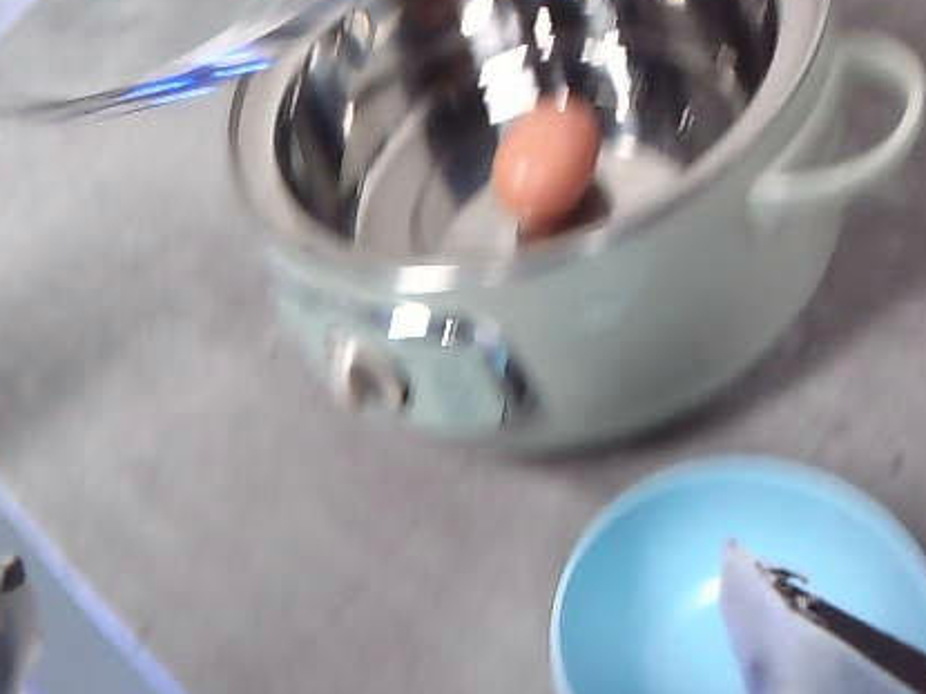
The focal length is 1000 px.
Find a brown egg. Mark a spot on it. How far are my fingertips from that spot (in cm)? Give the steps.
Where the fingertips would meet: pixel (387, 585), depth: about 13.4 cm
Brown egg: pixel (545, 155), depth: about 41.8 cm
Forward = object depth - fingertip depth = 41.8 - 13.4 = 28.4 cm
Right of the fingertips: about 6.5 cm
Down from the fingertips: about -12.4 cm
Total distance = sqrt(forward^2 + right^2 + down^2) = sqrt(28.4^2 + 6.5^2 + (-12.4)^2) = 31.7 cm
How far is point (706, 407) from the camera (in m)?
0.431
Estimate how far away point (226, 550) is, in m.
0.477
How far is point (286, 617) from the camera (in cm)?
44.7
